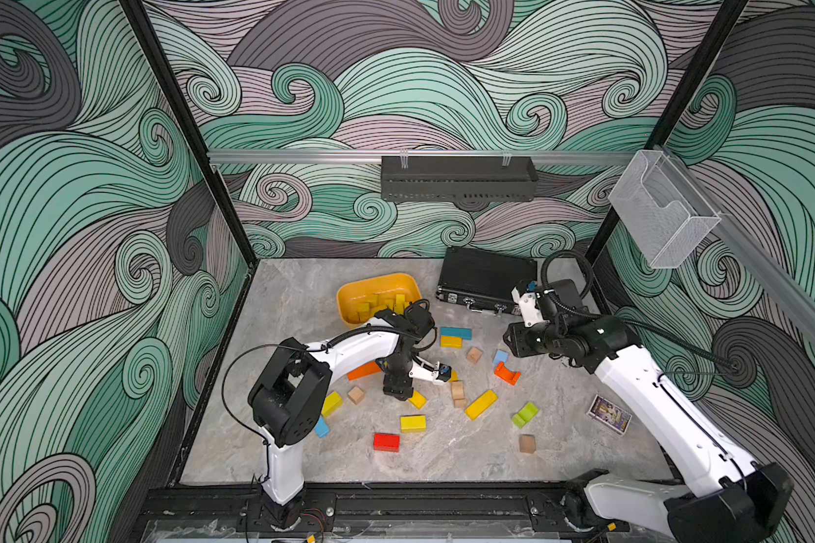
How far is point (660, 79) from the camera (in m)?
0.836
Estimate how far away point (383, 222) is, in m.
1.168
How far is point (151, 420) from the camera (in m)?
0.792
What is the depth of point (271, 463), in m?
0.564
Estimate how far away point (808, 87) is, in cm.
59.8
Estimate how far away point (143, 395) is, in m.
0.766
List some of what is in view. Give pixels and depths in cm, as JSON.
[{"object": "orange arch block", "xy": [501, 371], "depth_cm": 95.3}, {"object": "green arch block", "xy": [529, 412], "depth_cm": 86.8}, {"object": "natural wood square block", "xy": [474, 354], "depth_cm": 97.3}, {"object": "yellow block near red", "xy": [415, 424], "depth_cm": 84.6}, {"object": "yellow block under teal", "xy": [446, 342], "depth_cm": 101.7}]
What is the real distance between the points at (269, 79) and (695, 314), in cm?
114.2
